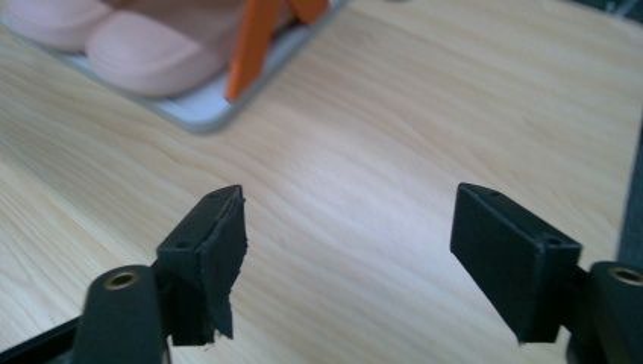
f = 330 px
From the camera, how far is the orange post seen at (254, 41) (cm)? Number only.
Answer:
22.9
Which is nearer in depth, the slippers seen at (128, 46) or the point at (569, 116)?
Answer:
slippers seen at (128, 46)
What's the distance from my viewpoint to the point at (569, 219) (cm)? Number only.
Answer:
22.0
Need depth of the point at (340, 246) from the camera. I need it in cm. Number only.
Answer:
20.6
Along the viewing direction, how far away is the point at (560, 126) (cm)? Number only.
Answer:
26.0
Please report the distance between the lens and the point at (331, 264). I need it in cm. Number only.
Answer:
20.0
